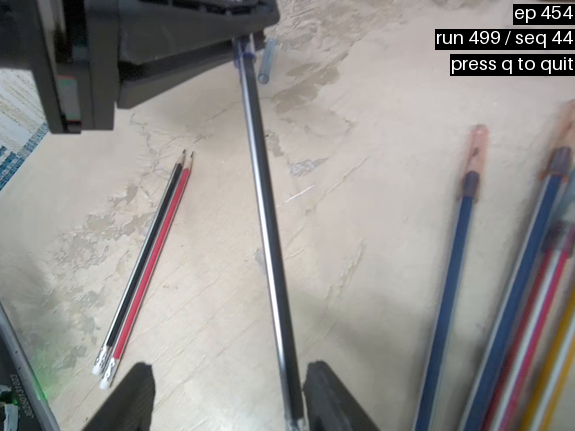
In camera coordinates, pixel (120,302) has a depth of 8.3 inches.
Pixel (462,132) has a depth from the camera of 8.3 inches.
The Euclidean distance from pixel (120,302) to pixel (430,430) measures 8.1 inches.
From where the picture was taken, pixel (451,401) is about 6.2 inches away.
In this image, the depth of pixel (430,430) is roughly 6.0 inches.
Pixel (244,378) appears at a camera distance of 6.9 inches.
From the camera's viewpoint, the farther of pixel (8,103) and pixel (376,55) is pixel (8,103).
